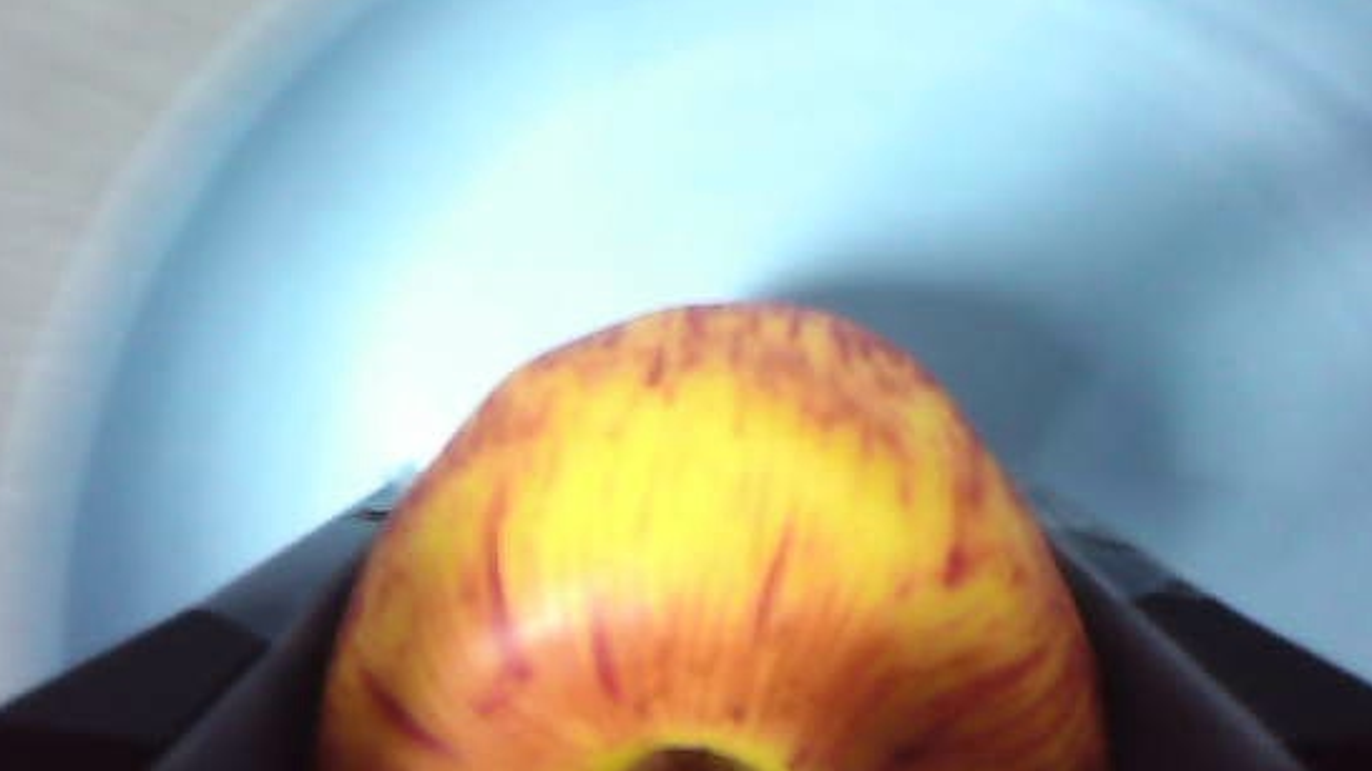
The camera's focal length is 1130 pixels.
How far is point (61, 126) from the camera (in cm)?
18.1
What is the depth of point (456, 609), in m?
0.081
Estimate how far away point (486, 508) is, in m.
0.084
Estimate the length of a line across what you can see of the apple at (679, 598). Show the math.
True size ≈ 5.7 cm
Edges: (353, 598), (1069, 598)
Apparent size = 1069 - 353 = 716 px
